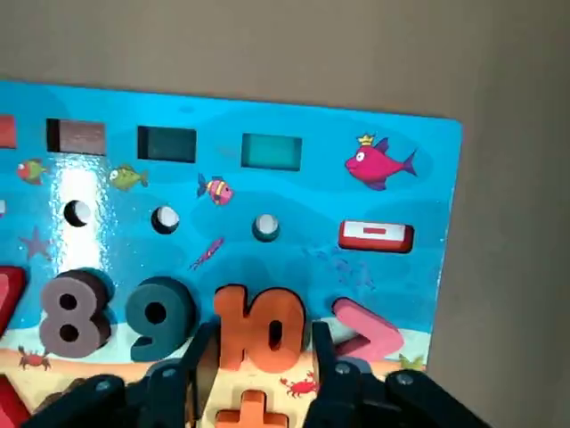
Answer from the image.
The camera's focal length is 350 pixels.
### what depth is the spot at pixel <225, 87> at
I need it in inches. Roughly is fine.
Roughly 6in.

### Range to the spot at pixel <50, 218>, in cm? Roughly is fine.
Roughly 15cm.

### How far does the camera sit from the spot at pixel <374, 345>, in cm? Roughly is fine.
Roughly 16cm.

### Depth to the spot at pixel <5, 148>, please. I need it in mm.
Roughly 150mm.

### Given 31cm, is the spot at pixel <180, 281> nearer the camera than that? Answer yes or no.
Yes.

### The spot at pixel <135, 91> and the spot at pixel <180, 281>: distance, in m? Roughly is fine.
Roughly 0.09m.

